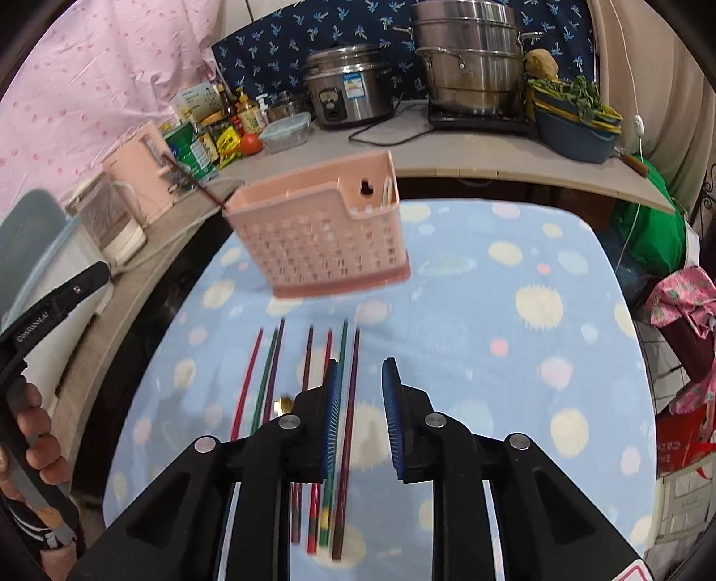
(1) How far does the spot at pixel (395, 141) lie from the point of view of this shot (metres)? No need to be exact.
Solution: 0.57m
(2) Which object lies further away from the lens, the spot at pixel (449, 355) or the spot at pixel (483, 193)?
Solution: The spot at pixel (483, 193)
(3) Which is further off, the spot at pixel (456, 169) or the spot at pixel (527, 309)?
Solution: The spot at pixel (456, 169)
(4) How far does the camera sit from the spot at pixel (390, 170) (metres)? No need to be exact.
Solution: 0.27m
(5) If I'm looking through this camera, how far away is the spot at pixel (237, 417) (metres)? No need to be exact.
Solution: 0.27m
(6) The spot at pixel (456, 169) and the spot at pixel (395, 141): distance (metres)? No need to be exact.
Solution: 0.20m
